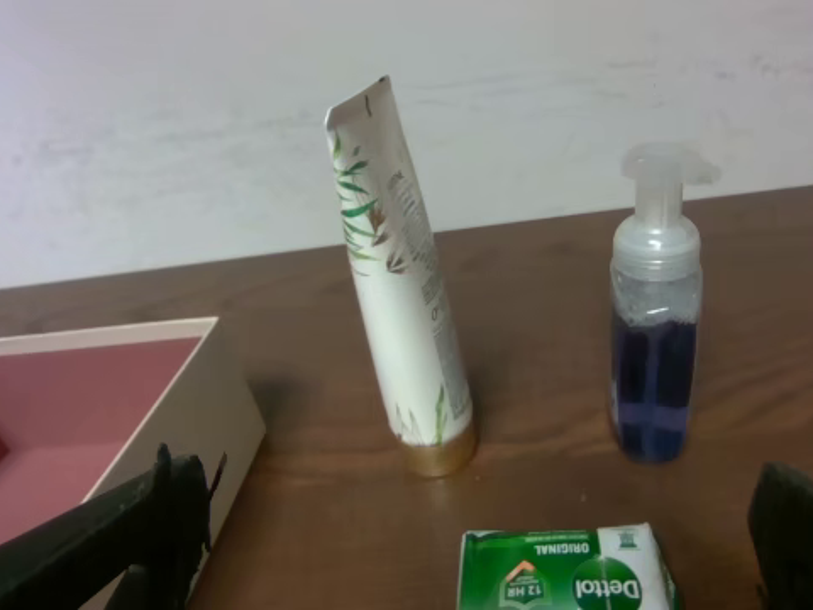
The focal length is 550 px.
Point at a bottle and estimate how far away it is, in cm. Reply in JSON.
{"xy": [658, 239], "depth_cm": 25.7}
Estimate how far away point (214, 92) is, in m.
0.53
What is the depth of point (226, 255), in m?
0.62
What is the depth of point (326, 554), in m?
0.28
